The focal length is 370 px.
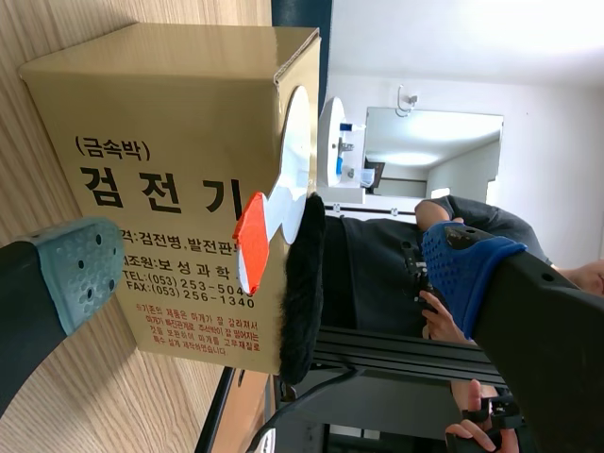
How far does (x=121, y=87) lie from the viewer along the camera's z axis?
135mm

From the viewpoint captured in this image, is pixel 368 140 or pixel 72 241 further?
pixel 368 140

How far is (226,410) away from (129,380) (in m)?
0.25

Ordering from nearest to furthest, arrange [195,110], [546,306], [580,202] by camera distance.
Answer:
[546,306] < [195,110] < [580,202]

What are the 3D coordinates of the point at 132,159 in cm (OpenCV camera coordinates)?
(-7.3, -2.7, 15.3)

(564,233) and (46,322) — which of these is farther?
(564,233)

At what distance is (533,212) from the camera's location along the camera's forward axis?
2481mm

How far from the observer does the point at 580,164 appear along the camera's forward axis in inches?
95.08

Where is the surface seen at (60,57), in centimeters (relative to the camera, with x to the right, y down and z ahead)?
(-10.1, -6.8, 14.9)

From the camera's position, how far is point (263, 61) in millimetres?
142

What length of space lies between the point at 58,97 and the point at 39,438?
0.508 ft

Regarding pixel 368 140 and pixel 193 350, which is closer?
pixel 193 350

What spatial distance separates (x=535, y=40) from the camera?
192.9 cm

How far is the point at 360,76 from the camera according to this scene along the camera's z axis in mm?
2604

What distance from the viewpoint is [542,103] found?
2432 millimetres

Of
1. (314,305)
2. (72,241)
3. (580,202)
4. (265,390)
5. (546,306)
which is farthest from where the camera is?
(580,202)

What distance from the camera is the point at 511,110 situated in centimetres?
246.5

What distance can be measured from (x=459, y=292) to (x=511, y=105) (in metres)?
2.84

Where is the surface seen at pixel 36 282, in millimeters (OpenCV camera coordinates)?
(-63, 14, 85)

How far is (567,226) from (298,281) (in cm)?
286.6

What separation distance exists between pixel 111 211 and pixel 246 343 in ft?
0.34

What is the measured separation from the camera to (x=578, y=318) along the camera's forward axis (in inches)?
2.50

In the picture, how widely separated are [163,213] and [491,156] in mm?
2812
